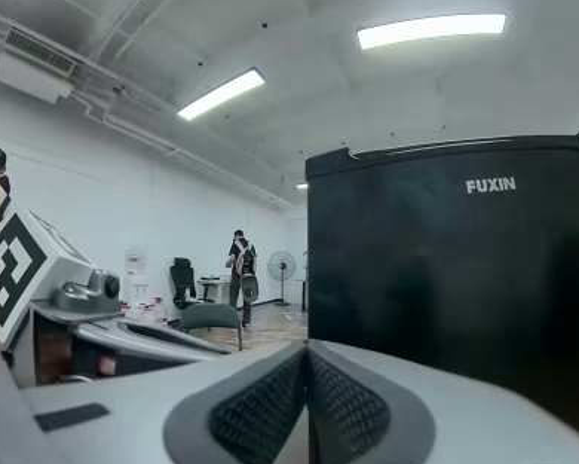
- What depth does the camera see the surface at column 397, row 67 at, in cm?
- Maybe 266.2 cm.
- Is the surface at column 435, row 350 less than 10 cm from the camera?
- no
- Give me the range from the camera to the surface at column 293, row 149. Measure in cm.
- 536.7 cm.
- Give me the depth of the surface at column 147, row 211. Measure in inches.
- Depth: 134.2 in.
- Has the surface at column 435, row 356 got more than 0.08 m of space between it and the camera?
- yes
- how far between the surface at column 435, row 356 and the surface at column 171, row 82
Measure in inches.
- They're about 168.0 in apart.
